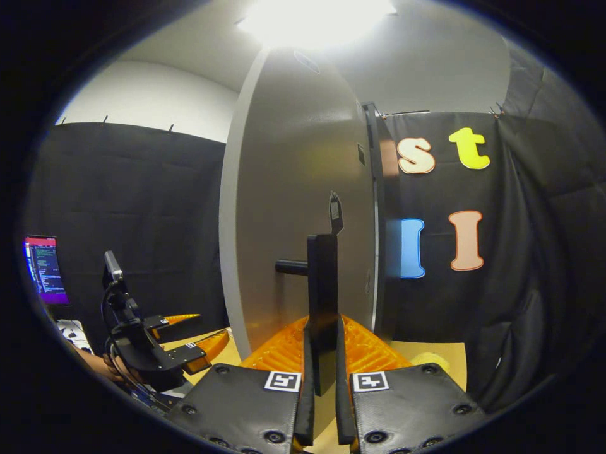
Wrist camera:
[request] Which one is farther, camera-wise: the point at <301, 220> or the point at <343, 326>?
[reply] The point at <301, 220>.
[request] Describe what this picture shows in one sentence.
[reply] A fisheye view from a gripper with orange and black fingers shows a grey door with a black handle, dark curtains on both sides, colourful letter shapes on the right, and another robotic gripper and a lit screen on the left.
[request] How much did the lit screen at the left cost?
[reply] The photo doesn't show the screen's price, so I can't tell.
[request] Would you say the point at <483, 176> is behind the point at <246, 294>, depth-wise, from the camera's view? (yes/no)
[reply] Yes.
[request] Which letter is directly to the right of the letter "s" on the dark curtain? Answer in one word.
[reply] t
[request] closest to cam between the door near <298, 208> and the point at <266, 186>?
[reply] The point at <266, 186>.
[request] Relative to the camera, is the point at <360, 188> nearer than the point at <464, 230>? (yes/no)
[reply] Yes.
